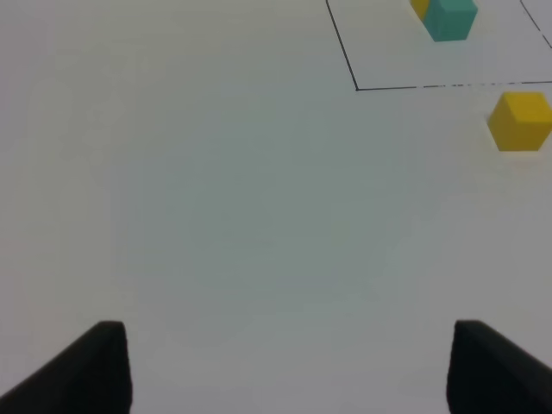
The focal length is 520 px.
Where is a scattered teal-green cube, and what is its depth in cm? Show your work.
Location: (449, 19)
Edge pixels: (423, 20), (473, 20)
Apparent span = 473 − 423 = 50 px
Physical span ≈ 5.4 cm
Depth = focal length × physical span ÷ apparent span = 520 × 5.4 ÷ 50 = 56.2 cm
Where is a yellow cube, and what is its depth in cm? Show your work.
Location: (520, 121)
Edge pixels: (520, 92), (520, 150)
Apparent span = 150 − 92 = 58 px
Physical span ≈ 5.3 cm
Depth = focal length × physical span ÷ apparent span = 520 × 5.3 ÷ 58 = 47.5 cm
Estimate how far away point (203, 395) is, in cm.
33.8
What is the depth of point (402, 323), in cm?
37.8
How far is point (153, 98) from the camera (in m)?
0.506
